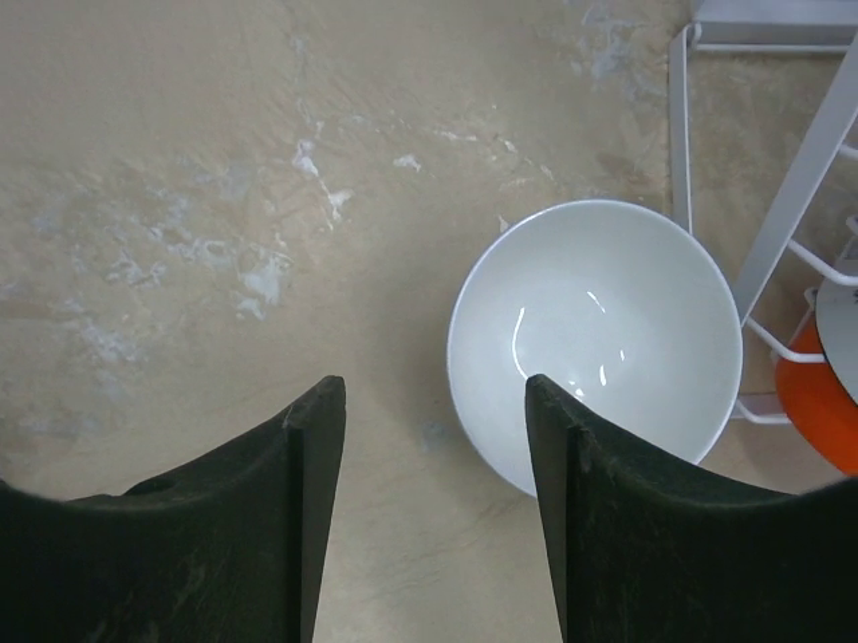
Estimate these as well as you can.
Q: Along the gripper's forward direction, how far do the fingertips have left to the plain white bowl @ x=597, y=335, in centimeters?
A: Close to 6 centimeters.
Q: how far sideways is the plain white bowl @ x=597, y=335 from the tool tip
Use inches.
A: About 3 inches to the right, I think.
